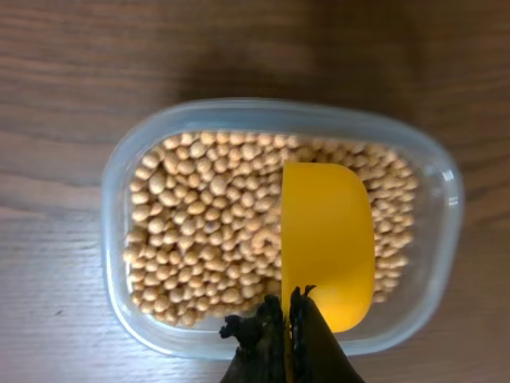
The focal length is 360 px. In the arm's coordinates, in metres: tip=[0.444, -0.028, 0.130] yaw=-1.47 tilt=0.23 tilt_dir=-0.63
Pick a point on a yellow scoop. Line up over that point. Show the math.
Yellow scoop: pixel (334, 274)
Going straight down, the gripper lands at: (249, 228)
Offset right in the image ≈ 0.023 m
Offset up in the image ≈ 0.005 m (measured parallel to the ground, though from here the point appears below the landing spot)
Image right, in the arm's axes = (cos(yaw), sin(yaw)) = (cos(-1.47), sin(-1.47)) = (0.101, -0.995)
Image up, in the arm's axes = (-sin(yaw), cos(yaw)) = (0.995, 0.101)
Move = offset right · image right + offset up · image up = 0.023 · (0.101, -0.995) + 0.005 · (0.995, 0.101) = (0.007, -0.022) m
Goal = tip + move = (0.444, -0.028) + (0.007, -0.022) = (0.451, -0.050) m
Distance to move = √(0.007² + (-0.022)²) = 0.023 m
Lined up before moving (within 0.02 m)? 0.023 ≥ 0.02, so no
